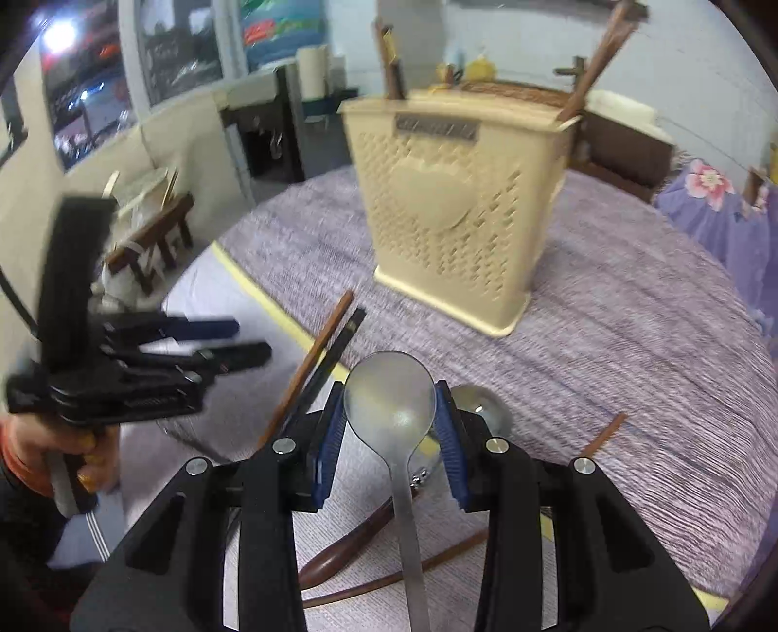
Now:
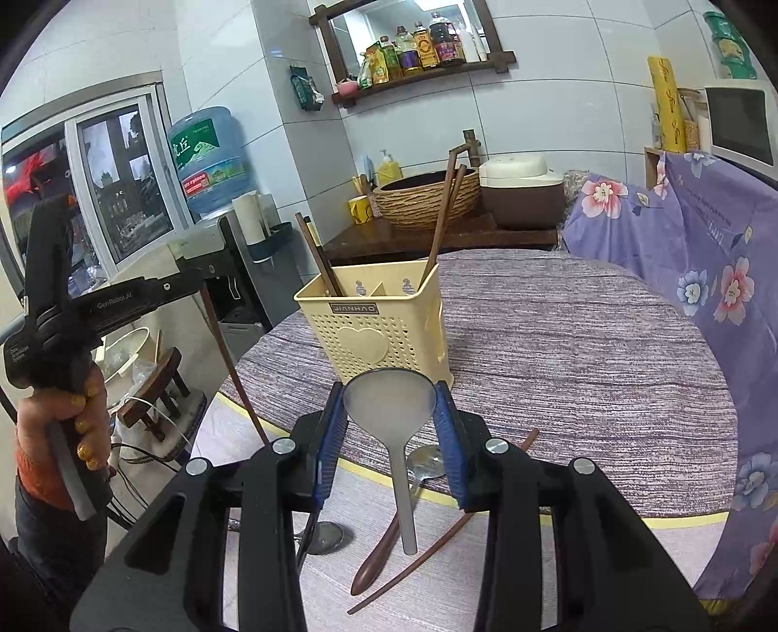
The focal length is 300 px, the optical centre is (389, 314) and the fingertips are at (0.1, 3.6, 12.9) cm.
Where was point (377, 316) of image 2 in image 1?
[471, 148]
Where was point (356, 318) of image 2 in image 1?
[433, 147]
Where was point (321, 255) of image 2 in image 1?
[395, 74]
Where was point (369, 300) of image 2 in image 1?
[469, 117]
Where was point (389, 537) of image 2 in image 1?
[375, 525]
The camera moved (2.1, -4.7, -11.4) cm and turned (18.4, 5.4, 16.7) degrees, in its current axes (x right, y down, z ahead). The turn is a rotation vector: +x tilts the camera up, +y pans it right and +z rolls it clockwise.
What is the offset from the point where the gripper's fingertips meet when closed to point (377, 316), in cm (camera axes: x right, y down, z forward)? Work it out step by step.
Match in image 1: (471, 148)
Lens distortion: too large to triangulate
Depth by eye ≈ 26.9 cm
Right of the camera = (x - centre x) × depth / focal length = (377 - 389) × 26.9 / 300 = -1.1 cm
Down from the camera = (y - centre y) × depth / focal length = (316 - 314) × 26.9 / 300 = 0.2 cm
Offset = (right, down, depth) - fingertips = (-1.1, 0.2, 26.9) - (0.1, 3.6, 12.9) = (-1.2, -3.4, 14.0) cm
Between the fingers? no
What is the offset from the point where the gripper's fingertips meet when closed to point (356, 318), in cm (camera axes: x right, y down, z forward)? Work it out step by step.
Match in image 1: (433, 147)
Lens distortion: too large to triangulate
Depth by eye ≈ 28.1 cm
Right of the camera = (x - centre x) × depth / focal length = (356 - 389) × 28.1 / 300 = -3.1 cm
Down from the camera = (y - centre y) × depth / focal length = (318 - 314) × 28.1 / 300 = 0.4 cm
Offset = (right, down, depth) - fingertips = (-3.1, 0.4, 28.1) - (0.1, 3.6, 12.9) = (-3.2, -3.2, 15.2) cm
Between the fingers? no
